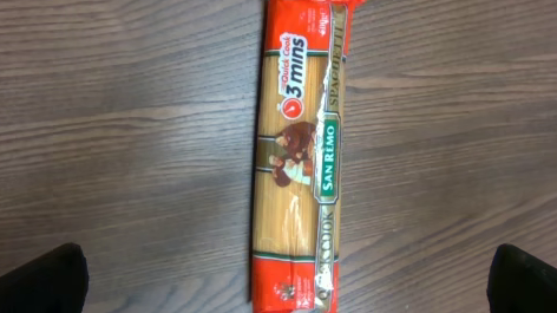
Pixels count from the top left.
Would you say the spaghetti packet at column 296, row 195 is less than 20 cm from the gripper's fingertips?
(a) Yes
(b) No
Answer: (b)
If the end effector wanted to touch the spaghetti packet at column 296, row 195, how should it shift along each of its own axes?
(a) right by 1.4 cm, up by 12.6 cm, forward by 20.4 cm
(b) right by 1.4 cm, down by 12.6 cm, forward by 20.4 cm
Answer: (b)
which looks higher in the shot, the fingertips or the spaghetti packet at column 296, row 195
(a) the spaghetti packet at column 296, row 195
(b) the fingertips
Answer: (a)
